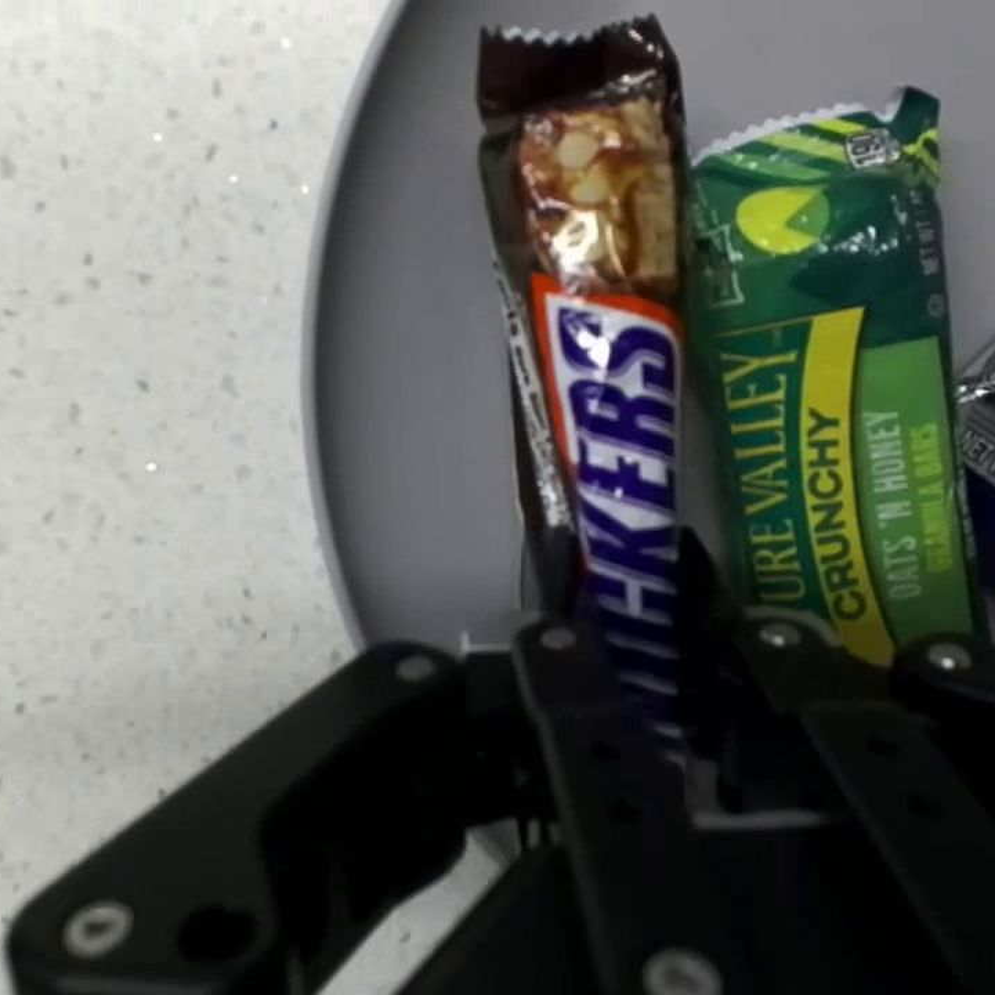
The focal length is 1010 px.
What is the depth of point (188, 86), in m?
0.184
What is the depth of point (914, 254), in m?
0.161
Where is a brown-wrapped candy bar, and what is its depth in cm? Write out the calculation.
Location: (578, 91)
Endpoints: (514, 383), (680, 379)
Span in pixels = √((680 - 514)² + (383 - 379)²) = 166 px
Real span ≈ 2.5 cm
Distance from the camera = focal length × real span / span in pixels = 1010 × 2.5 / 166 = 15.2 cm
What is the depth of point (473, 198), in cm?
18.4
